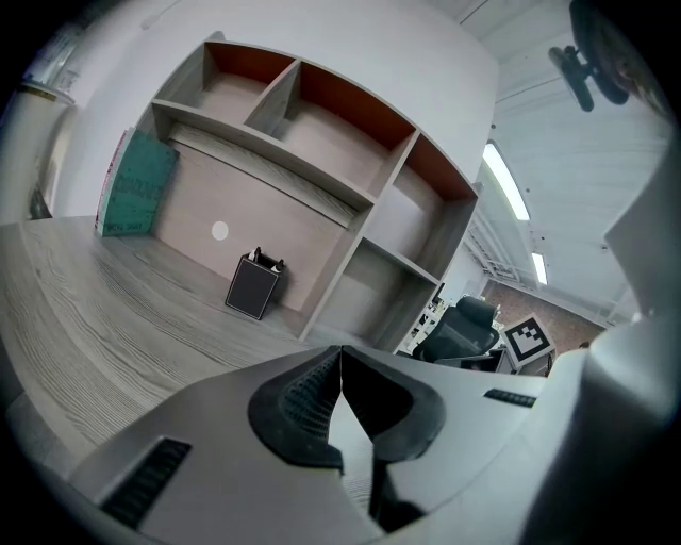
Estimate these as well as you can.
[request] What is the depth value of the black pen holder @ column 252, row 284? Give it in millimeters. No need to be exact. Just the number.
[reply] 304
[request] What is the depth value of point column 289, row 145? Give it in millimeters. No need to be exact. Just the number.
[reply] 344
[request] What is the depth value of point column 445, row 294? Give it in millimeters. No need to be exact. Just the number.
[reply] 3940
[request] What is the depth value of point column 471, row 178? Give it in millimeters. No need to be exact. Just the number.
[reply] 472
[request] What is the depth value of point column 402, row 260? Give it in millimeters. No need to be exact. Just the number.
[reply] 340
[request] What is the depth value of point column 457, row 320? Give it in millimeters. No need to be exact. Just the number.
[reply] 1123
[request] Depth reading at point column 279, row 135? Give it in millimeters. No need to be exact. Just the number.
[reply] 330
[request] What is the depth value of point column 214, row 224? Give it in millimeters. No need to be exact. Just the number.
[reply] 353
